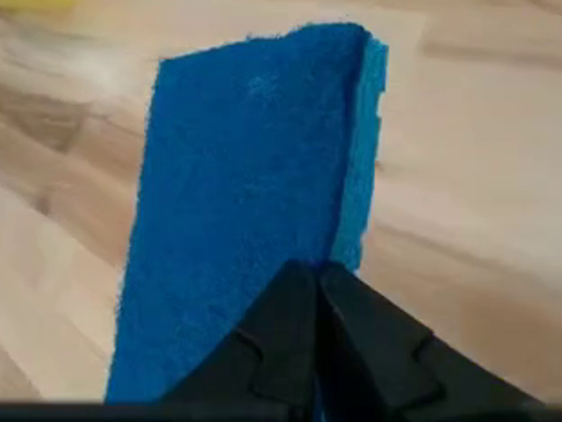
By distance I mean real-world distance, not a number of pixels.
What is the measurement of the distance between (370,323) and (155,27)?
35.1cm

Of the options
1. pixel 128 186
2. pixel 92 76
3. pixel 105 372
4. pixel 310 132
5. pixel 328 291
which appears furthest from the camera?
pixel 92 76

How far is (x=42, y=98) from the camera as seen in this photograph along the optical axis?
1.487 feet

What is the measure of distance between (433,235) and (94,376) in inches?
7.96

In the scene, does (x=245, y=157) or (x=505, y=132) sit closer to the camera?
(x=245, y=157)

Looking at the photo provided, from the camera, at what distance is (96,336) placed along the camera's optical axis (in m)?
0.332

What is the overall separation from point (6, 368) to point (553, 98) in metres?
0.349

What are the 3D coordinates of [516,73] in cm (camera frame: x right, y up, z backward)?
(9.5, 5.6, -23.8)

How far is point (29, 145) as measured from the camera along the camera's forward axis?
443 mm

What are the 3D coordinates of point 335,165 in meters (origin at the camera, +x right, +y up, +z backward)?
(0.010, 0.009, -0.108)

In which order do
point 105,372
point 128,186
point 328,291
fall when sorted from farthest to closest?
point 128,186
point 105,372
point 328,291

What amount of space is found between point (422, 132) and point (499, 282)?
72 mm

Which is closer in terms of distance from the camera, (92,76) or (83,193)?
(83,193)

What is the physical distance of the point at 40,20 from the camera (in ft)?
1.629

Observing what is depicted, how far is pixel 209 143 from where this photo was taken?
0.419 ft

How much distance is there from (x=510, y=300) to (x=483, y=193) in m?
0.042

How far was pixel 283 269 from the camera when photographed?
10.3 cm

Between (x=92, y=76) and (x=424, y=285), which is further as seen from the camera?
(x=92, y=76)

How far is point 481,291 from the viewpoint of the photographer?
0.221m

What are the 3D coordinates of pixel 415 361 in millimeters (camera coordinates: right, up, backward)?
(15, -17, -69)

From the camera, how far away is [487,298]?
219 mm

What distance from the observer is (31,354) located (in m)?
0.362

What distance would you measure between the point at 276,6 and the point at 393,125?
0.371ft
